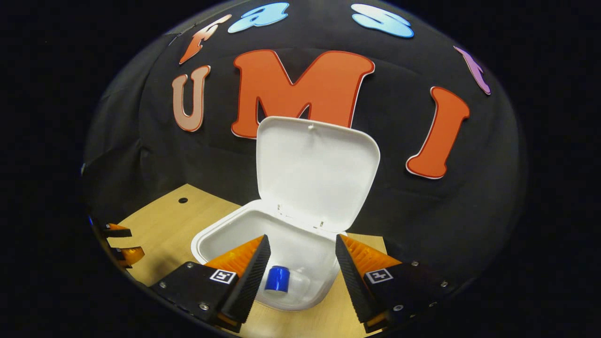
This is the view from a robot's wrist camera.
depth at pixel x=189, y=168 (cm):
58.4
camera-nearest of pixel x=186, y=165 and the lid at x=316, y=169:
lid at x=316, y=169
distant one of pixel x=357, y=179, pixel x=181, y=208:
pixel x=181, y=208
deeper object, pixel x=397, y=125 vs pixel x=205, y=229:
pixel x=397, y=125
est. distance the lid at x=316, y=169 to pixel x=181, y=208 (cm):
66.8
range to pixel x=205, y=245 (cm):
16.8
distance between pixel x=189, y=168 and pixel x=186, y=165 (cm):
2.6
